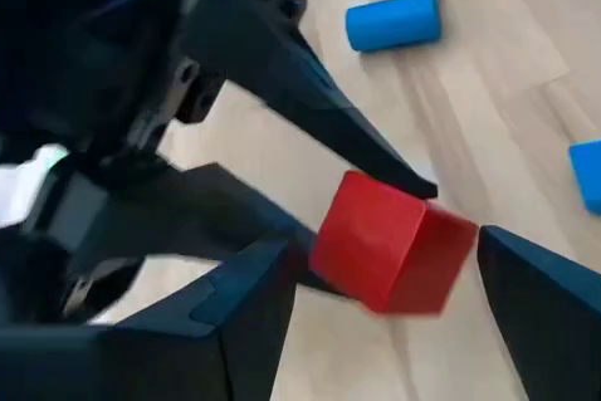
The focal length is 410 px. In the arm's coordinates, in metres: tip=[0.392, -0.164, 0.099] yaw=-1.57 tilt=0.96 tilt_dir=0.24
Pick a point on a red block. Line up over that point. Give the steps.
Red block: pixel (389, 250)
Where the gripper would land: (389, 249)
Offset right in the image: about 0.004 m
Offset up in the image: about -0.007 m
Image right, in the arm's axes = (cos(yaw), sin(yaw)) = (cos(-1.57), sin(-1.57)) = (0.001, -1.000)
Image up, in the arm's axes = (-sin(yaw), cos(yaw)) = (1.000, 0.001)
Move = offset right * image right + offset up * image up = 0.004 * (0.001, -1.000) + (-0.007) * (1.000, 0.001) = (-0.007, -0.004) m
New position = tip + move = (0.392, -0.164) + (-0.007, -0.004) = (0.385, -0.168) m
Length of the move = sqrt((-0.007)^2 + (-0.004)^2) = 0.008 m
Lined up before the move (within 0.02 m)? 0.008 < 0.02, so yes
